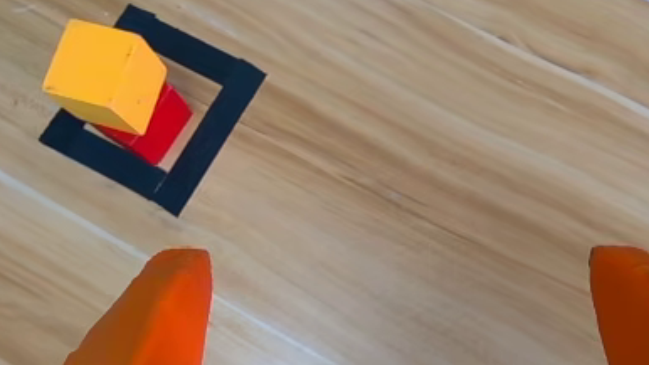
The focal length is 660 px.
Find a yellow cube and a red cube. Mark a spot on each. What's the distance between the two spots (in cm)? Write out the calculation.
Yellow cube: pixel (103, 76), depth ≈ 31.7 cm
Red cube: pixel (170, 115), depth ≈ 37.3 cm
Difference across the image ≈ 1.8 cm
Depth difference = 37.3 − 31.7 = 5.6 cm
Distance = √(difference across the image² + depth difference²) = √(1.8² + 5.6²) = 5.9 cm
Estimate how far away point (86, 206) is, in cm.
38.9
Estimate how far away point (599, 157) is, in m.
0.384
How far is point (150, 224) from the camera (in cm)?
38.6
